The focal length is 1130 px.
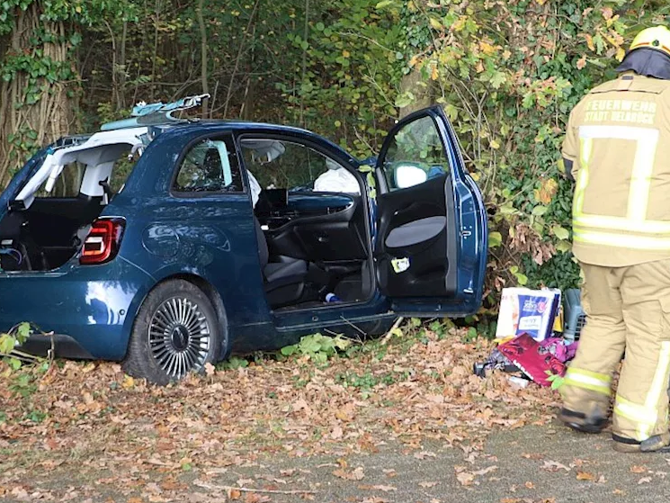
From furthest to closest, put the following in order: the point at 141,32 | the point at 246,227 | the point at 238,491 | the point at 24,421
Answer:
the point at 141,32 → the point at 246,227 → the point at 24,421 → the point at 238,491

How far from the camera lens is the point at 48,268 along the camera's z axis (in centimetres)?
749

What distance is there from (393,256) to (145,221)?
6.20ft

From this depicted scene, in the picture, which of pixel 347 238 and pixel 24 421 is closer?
pixel 24 421

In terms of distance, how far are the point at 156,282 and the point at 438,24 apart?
299 cm

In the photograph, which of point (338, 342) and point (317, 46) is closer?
point (338, 342)

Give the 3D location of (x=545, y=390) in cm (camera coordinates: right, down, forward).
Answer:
(125, 82, 682)

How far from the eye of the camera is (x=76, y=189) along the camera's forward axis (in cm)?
986

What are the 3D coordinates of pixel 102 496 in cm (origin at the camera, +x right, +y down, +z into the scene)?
(-101, 107, 490)

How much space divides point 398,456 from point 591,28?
13.8 ft

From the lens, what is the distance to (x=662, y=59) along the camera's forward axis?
5.61m

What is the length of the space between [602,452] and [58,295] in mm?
3201

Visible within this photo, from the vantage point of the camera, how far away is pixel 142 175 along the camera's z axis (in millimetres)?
6876

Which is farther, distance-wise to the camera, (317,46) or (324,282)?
(317,46)

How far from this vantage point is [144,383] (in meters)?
6.73

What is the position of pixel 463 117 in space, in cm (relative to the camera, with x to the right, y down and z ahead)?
(98, -103, 874)

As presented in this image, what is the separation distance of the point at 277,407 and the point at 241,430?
1.83 feet

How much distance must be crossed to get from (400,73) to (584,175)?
6495 mm

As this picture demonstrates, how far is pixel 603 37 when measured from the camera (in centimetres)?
820

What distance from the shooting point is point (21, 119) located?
10.2 meters

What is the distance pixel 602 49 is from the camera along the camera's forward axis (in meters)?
8.12

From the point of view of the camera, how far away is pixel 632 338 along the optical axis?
573 centimetres

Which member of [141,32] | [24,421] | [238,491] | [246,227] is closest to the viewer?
[238,491]
